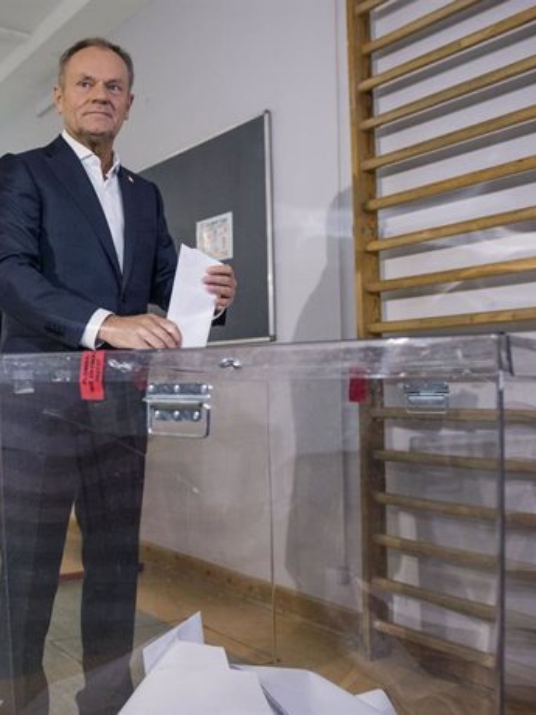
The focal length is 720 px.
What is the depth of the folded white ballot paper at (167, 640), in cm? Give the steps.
Edge pixels: (142, 658), (203, 626)
Physical size ≈ 8.1 cm
Size in the image = √((203 - 142)² + (658 - 626)²) = 69 px
Distance = focal length · physical size / size in the image = 720 · 8.1 / 69 = 84.5 cm
